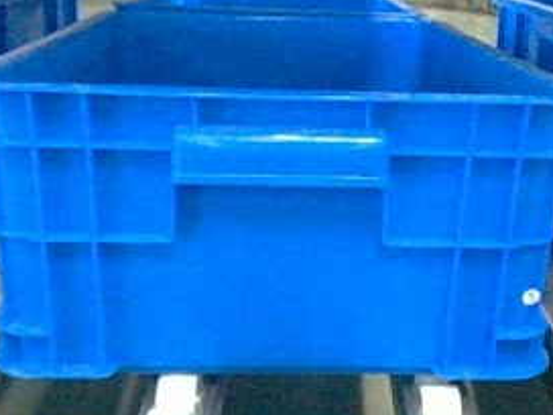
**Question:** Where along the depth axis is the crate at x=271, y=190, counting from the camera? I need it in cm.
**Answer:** 41 cm

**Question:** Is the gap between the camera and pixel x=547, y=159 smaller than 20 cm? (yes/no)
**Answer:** No

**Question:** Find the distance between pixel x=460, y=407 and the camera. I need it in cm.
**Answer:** 45 cm

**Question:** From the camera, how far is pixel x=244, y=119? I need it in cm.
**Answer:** 40 cm

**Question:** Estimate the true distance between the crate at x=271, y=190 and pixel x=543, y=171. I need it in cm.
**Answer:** 14 cm

